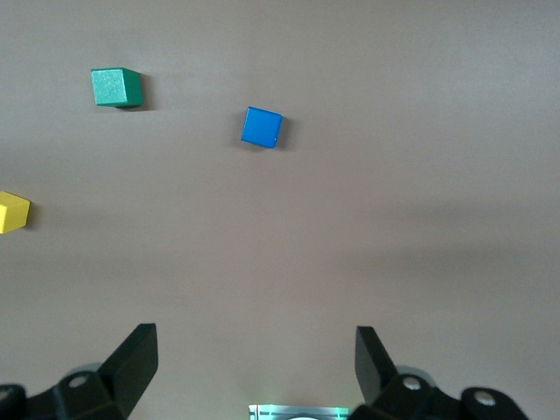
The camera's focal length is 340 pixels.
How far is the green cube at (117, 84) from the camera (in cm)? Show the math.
True span ≈ 5.3 cm
Endpoints: (117, 67), (117, 106)
Span in pixels = 106 - 67 = 39 px
Distance from the camera = focal length × true span / span in pixels = 340 × 5.3 / 39 = 46.2 cm
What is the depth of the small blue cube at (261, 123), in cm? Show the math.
True span ≈ 4.8 cm
Endpoints: (257, 144), (265, 110)
Span in pixels = √((265 - 257)² + (144 - 110)²) = 35 px
Distance from the camera = focal length × true span / span in pixels = 340 × 4.8 / 35 = 46.6 cm
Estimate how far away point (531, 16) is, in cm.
47.9
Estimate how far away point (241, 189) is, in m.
0.561
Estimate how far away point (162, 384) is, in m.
0.663
